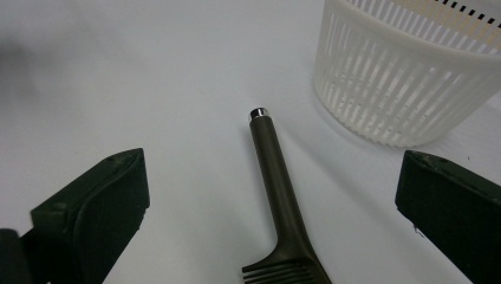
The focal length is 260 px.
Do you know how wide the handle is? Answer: ~17 millimetres
